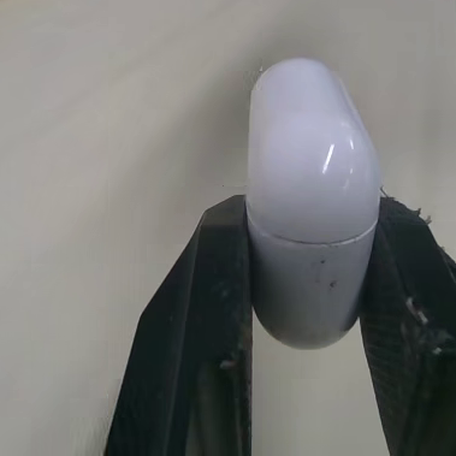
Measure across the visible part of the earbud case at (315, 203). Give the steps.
Physical span ≈ 2.0 cm
Endpoints: (245, 200), (379, 206)
Apparent span = √((379 - 245)² + (206 - 200)²) = 134 px
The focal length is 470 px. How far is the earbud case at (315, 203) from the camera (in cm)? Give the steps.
Distance = focal length × physical span / apparent span = 470 × 2.0 / 134 = 7.0 cm
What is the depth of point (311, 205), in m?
0.07
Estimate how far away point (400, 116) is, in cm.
33.2
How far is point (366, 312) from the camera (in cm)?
7.7
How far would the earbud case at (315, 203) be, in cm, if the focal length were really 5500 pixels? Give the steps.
Distance = focal length × physical span / apparent span = 5500 × 2.0 / 134 = 82.1 cm
